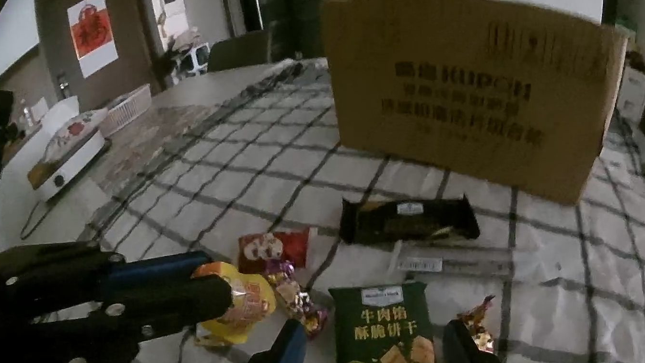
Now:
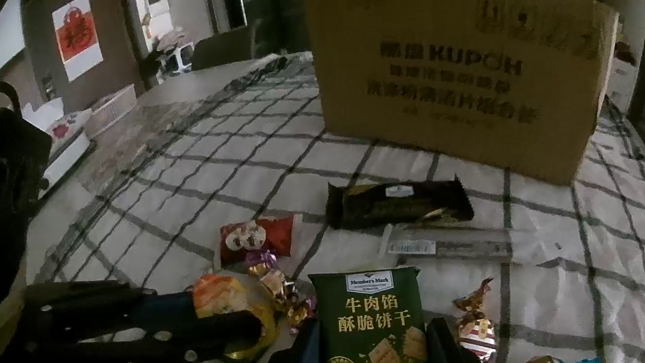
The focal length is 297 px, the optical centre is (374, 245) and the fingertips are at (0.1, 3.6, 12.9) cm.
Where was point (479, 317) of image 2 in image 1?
[480, 331]
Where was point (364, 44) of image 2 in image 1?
[378, 63]
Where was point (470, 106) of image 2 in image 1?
[480, 126]
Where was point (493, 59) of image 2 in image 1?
[503, 82]
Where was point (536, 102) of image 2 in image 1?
[544, 124]
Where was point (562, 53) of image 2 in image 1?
[570, 77]
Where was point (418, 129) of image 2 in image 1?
[430, 146]
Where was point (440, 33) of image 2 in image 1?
[453, 55]
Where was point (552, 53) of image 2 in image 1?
[560, 77]
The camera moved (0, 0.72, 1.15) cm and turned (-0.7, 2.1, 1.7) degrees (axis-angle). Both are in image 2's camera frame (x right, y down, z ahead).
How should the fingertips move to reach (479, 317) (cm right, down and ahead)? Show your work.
In image 1: (480, 331)
Lens distortion: too large to triangulate
Estimated depth ≈ 12.7 cm
Right of the camera ≈ 4.8 cm
Down from the camera ≈ 3.3 cm
Offset = (right, down, depth) - fingertips = (4.8, 3.3, 12.7) - (0.1, 3.6, 12.9) = (4.7, -0.3, -0.2) cm
If I closed now, would that point be between the fingertips? maybe
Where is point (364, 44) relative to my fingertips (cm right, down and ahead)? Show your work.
In image 1: (378, 63)
Lens distortion: too large to triangulate
Estimated depth ≈ 18.6 cm
Right of the camera ≈ -0.8 cm
Down from the camera ≈ -15.1 cm
Offset = (right, down, depth) - fingertips = (-0.8, -15.1, 18.6) - (0.1, 3.6, 12.9) = (-0.9, -18.7, 5.7) cm
If I closed now, would that point be between the fingertips? no
